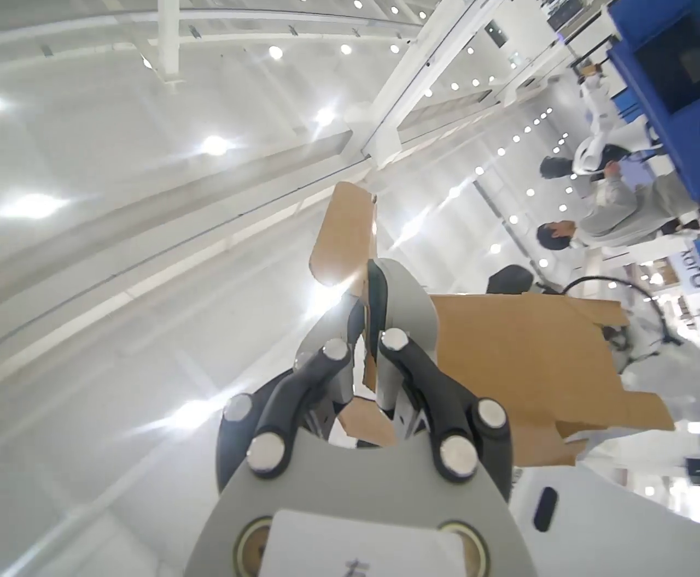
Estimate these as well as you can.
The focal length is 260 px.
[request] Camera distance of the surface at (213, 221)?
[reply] 371.0 cm
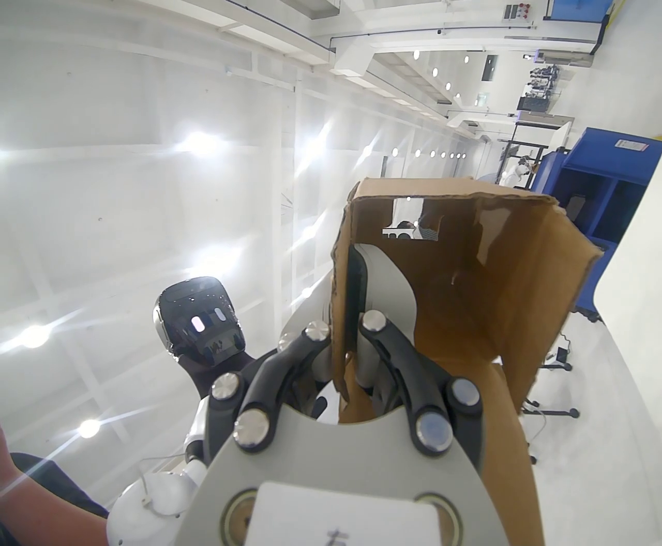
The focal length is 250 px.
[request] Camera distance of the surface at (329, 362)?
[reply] 8.8 cm
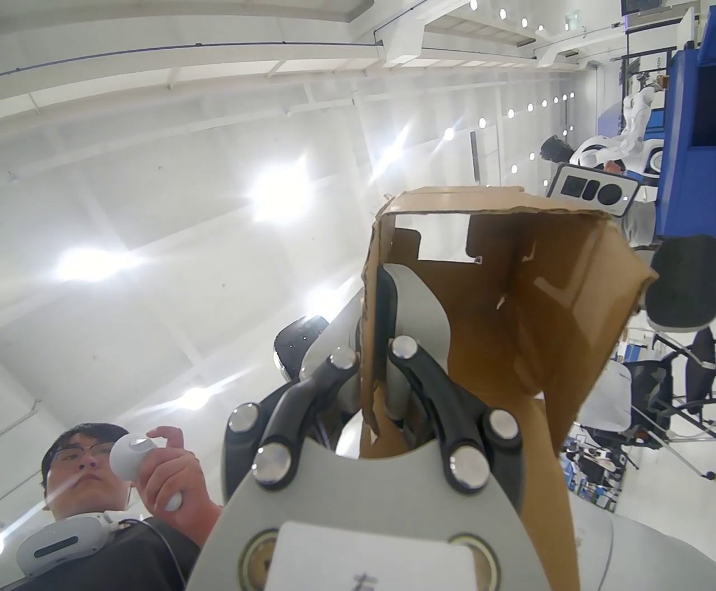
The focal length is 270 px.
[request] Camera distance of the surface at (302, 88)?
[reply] 374.8 cm
